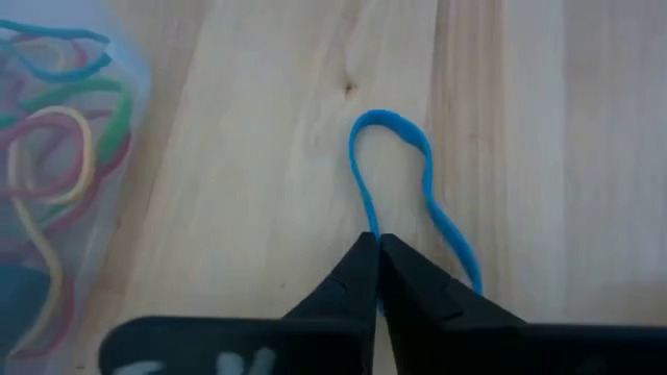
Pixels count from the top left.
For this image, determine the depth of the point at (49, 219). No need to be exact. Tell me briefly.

About 12 centimetres from the camera.

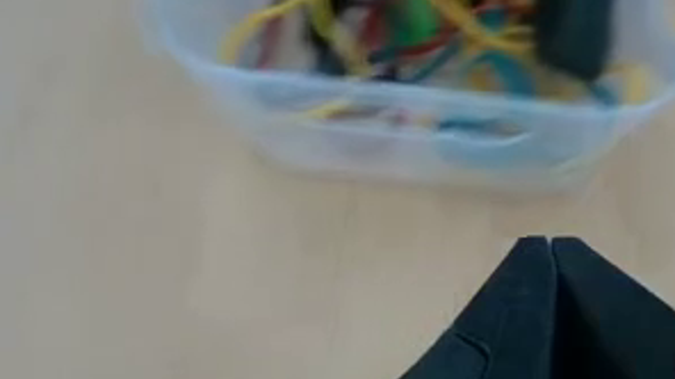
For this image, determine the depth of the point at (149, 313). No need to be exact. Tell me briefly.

About 24 centimetres from the camera.

